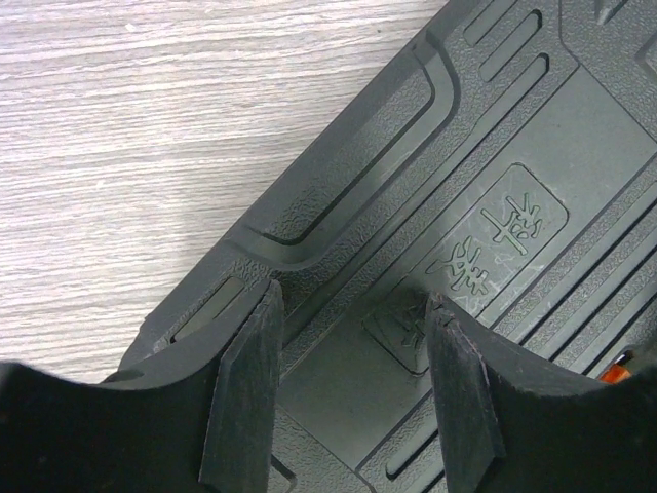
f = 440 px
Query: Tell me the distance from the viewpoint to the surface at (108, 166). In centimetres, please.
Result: Roughly 21.4 centimetres
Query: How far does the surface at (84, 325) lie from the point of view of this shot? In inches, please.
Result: Roughly 8.6 inches
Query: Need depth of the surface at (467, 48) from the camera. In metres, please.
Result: Roughly 0.142 metres
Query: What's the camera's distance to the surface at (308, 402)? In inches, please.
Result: Roughly 5.9 inches
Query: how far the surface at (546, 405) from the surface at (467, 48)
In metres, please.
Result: Roughly 0.128 metres
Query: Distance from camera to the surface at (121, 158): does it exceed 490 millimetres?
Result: No
